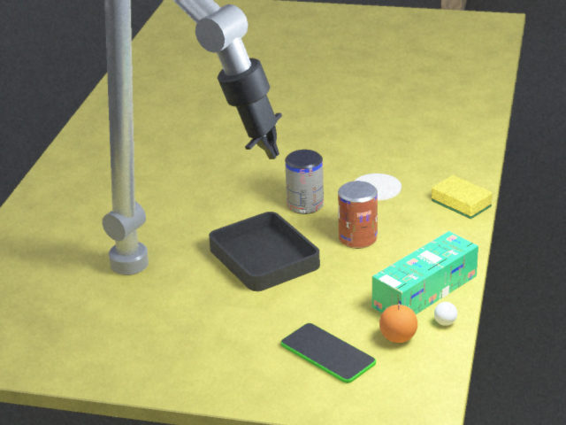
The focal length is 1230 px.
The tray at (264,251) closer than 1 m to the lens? no
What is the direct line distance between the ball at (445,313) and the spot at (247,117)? 0.50 m
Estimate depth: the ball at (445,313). 2.09 m
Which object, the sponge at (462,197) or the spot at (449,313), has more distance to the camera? the sponge at (462,197)
